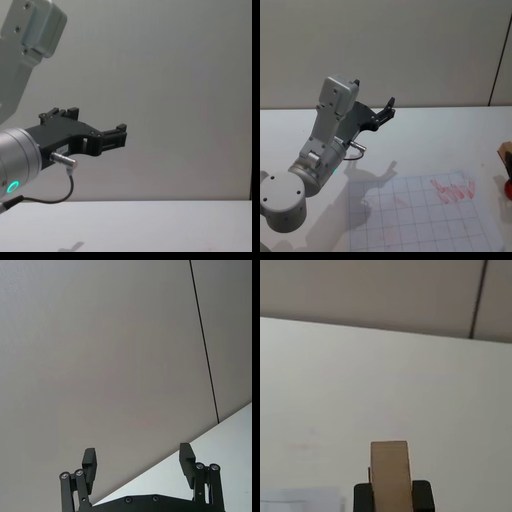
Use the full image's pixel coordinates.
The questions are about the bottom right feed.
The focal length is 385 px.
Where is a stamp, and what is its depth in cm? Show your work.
Pixel: (390, 492)
Edge pixels: (373, 497), (411, 495)
Size in pixels = sqrt((411 - 373)^2 + (497 - 495)^2) = 38 px
True size ≈ 1.6 cm
Distance = focal length * true size / size in pixels = 385 * 1.6 / 38 = 16.2 cm
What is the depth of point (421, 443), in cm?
35.8
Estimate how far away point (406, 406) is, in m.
0.389
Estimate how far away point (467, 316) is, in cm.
46.2
